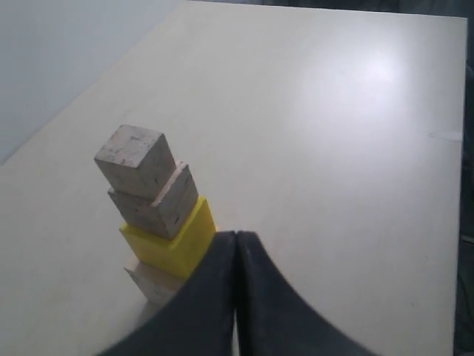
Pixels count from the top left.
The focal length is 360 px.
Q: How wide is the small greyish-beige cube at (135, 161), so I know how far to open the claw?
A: 54 millimetres
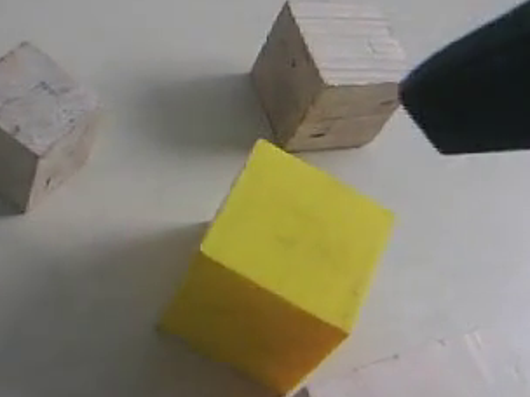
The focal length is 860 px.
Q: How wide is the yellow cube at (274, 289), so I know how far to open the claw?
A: 58 millimetres
